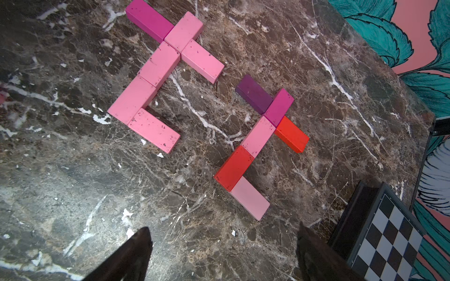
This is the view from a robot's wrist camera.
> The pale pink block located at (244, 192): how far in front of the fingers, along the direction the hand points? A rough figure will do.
I'd say 12 cm.
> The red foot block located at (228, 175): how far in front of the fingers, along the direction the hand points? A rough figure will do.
I'd say 12 cm.
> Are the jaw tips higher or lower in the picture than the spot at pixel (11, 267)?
In the picture, the jaw tips appear higher than the spot at pixel (11, 267).
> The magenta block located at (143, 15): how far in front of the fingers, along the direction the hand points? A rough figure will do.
I'd say 21 cm.
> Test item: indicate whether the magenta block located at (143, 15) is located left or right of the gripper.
Looks like left.
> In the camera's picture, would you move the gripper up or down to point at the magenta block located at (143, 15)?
Move the hand up.
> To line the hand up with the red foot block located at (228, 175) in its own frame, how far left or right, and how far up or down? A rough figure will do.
The in-plane displacement from the gripper axis to the red foot block located at (228, 175) amounts to 1 cm to the right and 5 cm down.
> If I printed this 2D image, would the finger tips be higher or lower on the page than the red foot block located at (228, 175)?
The finger tips are lower in the 2D image.
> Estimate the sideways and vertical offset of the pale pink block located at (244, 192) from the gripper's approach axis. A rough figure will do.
It's 3 cm to the right and 7 cm down in the gripper's frame.
